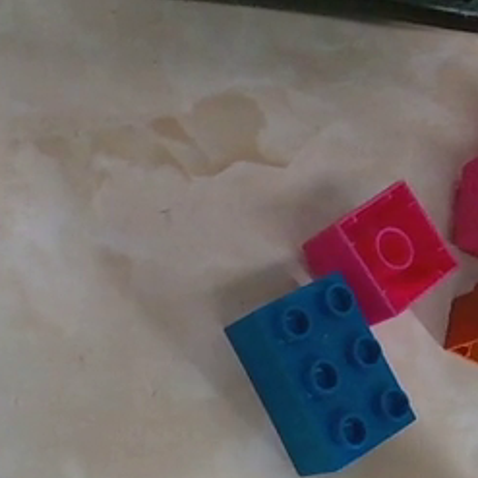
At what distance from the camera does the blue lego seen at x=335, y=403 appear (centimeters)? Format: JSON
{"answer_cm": 20.3}
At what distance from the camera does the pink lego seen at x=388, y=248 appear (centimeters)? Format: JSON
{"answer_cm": 22.3}
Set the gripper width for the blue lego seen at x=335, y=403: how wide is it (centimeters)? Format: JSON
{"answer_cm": 3.6}
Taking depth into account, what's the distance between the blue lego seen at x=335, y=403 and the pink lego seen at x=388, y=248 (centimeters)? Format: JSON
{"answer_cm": 5.1}
